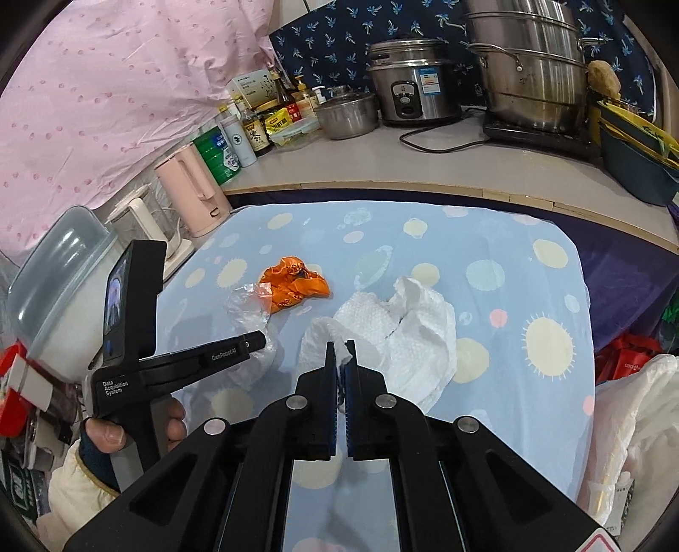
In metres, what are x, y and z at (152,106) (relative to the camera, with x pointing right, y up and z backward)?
(-0.587, 0.556, -0.514)

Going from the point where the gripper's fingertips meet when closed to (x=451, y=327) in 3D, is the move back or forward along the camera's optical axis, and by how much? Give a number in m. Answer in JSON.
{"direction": "forward", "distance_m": 0.091}

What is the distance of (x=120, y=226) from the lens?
1.535ft

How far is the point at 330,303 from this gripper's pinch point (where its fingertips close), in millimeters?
174

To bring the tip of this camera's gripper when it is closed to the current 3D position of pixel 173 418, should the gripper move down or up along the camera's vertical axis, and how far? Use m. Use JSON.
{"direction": "down", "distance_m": 0.059}

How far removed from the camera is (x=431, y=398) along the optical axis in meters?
0.20

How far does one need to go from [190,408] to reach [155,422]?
0.503 feet

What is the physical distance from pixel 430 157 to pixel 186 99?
80.4cm

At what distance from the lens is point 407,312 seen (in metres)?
0.23

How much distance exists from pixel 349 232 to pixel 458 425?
0.34m

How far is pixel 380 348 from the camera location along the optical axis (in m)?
0.23

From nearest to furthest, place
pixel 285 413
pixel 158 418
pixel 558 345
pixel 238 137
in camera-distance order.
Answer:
1. pixel 285 413
2. pixel 158 418
3. pixel 558 345
4. pixel 238 137

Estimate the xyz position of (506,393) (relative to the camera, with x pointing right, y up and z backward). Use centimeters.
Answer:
(14.1, -9.2, -17.9)

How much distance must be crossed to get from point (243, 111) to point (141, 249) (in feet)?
2.79

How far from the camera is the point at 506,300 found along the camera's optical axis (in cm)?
23.5

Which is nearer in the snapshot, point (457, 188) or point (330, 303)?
point (330, 303)

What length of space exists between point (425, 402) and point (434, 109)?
0.66 meters

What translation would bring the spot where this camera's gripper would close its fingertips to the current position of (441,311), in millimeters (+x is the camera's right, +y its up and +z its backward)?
(84, 14, -80)

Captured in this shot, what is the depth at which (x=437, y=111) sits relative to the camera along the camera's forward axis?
1.754 feet

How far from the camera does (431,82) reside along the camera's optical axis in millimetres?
477

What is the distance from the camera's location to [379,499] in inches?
6.00

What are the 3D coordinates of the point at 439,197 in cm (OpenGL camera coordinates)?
(15.7, 14.1, -38.5)

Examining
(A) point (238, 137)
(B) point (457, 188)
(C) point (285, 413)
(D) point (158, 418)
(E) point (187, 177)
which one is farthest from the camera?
(A) point (238, 137)

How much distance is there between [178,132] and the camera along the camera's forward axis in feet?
2.12

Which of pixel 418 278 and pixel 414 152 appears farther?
pixel 414 152

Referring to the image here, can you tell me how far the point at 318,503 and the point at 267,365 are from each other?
0.479ft

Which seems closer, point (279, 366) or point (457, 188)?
point (279, 366)
